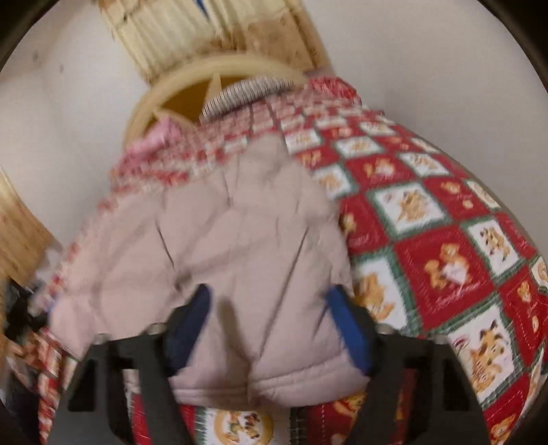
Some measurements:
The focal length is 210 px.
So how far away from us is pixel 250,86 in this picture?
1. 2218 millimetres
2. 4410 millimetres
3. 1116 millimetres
3. 1116 millimetres
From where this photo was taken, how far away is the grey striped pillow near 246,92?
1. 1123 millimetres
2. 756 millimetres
1. 1123 millimetres
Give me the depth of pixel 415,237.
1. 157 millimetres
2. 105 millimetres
1. 157 millimetres
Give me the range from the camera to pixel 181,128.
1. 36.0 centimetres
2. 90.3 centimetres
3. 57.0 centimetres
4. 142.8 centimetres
4. 142.8 centimetres
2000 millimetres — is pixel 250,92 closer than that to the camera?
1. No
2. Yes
2. Yes
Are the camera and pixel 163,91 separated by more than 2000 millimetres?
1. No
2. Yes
1. No
